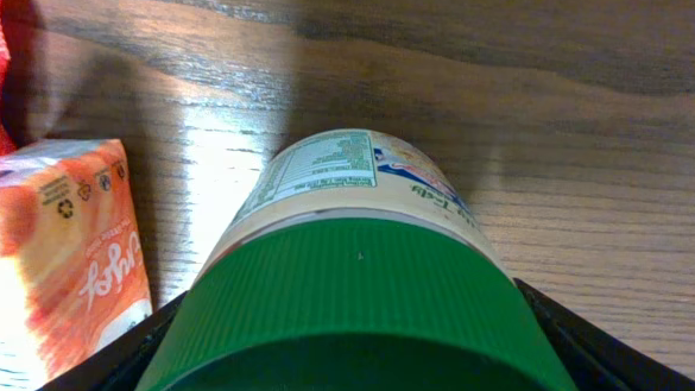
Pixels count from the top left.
how far to strafe and how far to raise or lower to aim at the orange pack at x=57, y=287
(in m) A rough figure will do. Tell me briefly. The move is 0.07m to the left and 0.01m up.
How do I get my jaws over to the green-lidded jar at x=353, y=297? Need all three directions. (in m) A rough figure will do. Tell me briefly. To get to the green-lidded jar at x=353, y=297: 0.00m to the right, 0.03m up and 0.03m back.
Tell me the distance from the viewpoint to the orange pack at x=57, y=287. (in m) A rough figure will do. Tell me briefly. The camera is 0.09m from the orange pack at x=57, y=287.
